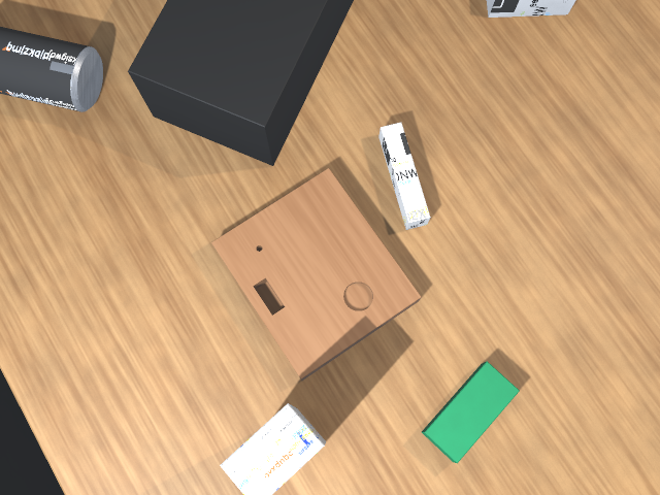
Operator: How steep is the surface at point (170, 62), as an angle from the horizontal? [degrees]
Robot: 0
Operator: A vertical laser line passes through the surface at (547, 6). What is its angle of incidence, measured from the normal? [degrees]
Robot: 90
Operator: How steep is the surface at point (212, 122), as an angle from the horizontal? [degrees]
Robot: 90
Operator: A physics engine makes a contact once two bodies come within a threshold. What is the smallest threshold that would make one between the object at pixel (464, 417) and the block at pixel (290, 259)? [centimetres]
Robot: 8
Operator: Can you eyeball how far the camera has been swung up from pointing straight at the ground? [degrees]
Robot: 14
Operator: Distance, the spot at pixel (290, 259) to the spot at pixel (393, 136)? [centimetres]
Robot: 16
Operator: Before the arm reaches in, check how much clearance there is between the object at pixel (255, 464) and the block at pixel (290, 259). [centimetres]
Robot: 3
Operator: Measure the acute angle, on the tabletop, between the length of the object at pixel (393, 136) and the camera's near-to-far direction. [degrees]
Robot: 14
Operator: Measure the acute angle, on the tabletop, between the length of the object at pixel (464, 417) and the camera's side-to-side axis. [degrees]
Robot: 47
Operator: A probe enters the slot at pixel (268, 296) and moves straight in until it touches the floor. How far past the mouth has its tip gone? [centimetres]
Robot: 2
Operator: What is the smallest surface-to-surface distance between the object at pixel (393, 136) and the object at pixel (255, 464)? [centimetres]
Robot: 21
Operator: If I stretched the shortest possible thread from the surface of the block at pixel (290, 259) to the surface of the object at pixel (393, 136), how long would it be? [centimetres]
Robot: 3
